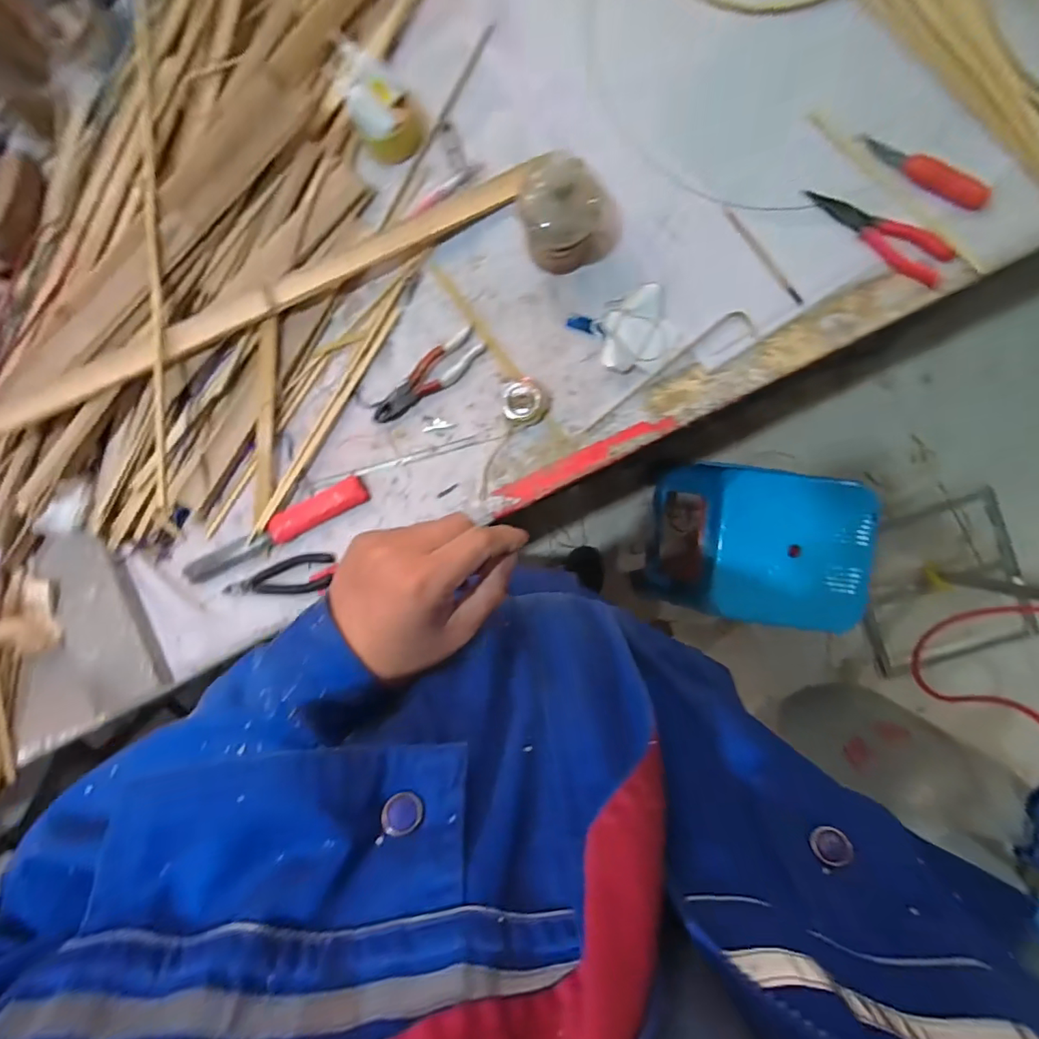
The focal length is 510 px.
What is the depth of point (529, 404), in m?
0.645
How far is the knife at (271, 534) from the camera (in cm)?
69.7
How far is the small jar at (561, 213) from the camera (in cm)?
61.3
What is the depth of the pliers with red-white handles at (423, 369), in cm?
68.3
